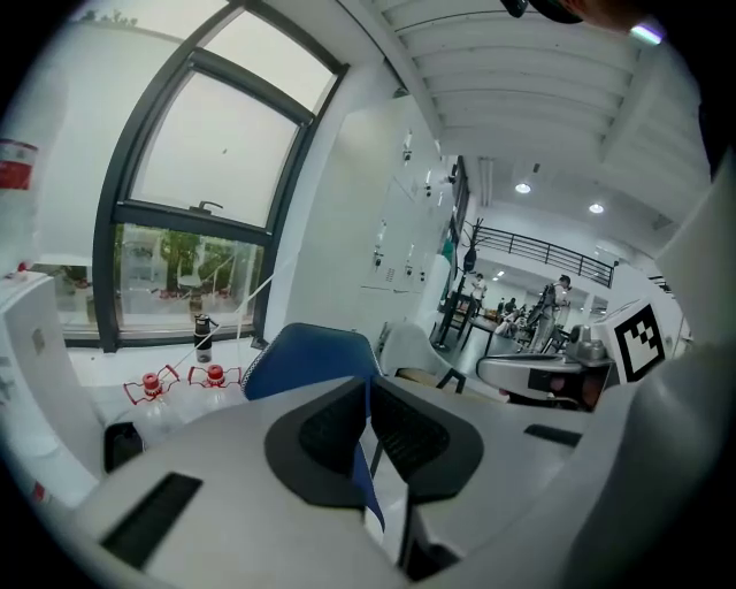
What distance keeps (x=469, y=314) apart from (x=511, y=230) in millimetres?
4554

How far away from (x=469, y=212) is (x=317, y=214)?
19.358 ft

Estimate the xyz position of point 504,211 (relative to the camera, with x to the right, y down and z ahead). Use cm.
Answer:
(461.6, -266.5, 460.7)

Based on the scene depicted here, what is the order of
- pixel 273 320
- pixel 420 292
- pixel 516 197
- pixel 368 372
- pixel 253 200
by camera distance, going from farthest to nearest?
pixel 516 197 → pixel 420 292 → pixel 273 320 → pixel 253 200 → pixel 368 372

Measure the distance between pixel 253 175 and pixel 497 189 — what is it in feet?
21.36

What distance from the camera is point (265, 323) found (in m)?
1.11

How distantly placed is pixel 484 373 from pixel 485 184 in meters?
6.35

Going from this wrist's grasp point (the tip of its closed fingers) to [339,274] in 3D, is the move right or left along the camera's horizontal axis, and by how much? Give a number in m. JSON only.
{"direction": "left", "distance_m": 0.118}

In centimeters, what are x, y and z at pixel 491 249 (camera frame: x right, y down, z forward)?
(422.7, -140.3, 503.4)

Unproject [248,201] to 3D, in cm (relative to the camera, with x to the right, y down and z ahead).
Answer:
(-68.9, -52.2, 84.1)

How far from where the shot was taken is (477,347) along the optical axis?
7.876ft

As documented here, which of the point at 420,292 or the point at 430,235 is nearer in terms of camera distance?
the point at 430,235

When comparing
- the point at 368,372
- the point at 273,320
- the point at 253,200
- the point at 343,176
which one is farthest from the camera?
the point at 273,320

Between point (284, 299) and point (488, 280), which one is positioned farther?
point (488, 280)

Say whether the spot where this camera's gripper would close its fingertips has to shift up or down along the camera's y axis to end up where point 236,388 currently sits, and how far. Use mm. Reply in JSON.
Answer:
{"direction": "down", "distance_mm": 359}

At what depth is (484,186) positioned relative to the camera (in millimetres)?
4323

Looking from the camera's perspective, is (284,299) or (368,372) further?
(284,299)

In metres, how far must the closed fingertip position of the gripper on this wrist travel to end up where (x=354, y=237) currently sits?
0.62

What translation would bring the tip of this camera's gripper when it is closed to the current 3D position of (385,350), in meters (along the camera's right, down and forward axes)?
(0.093, 0.256, 0.756)

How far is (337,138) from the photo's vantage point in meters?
0.78

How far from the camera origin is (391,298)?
92.7 centimetres

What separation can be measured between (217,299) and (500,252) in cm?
684.6

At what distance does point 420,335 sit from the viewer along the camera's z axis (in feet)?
3.35

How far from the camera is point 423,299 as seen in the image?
1.41 metres

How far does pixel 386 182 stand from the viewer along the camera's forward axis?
0.60 m

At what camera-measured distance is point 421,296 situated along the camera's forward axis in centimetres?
132.9

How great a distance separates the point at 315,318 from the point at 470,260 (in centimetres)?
195.7
